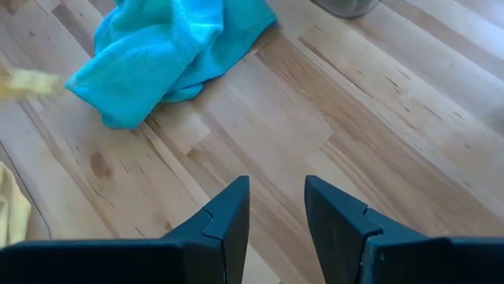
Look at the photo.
Prompt: Would turning the camera right swing it toward or away from the yellow towel at (14,204)?
a) toward
b) away from
Response: b) away from

Prompt: For someone standing in front of the camera and facing it, is the yellow towel at (14,204) to their right or left?
a) left
b) right
Response: b) right

Prompt: Which side edge, right or left, would the teal towel at (170,42) leave the frame through if it took the shortest horizontal path out?
a) right
b) left
Response: b) left

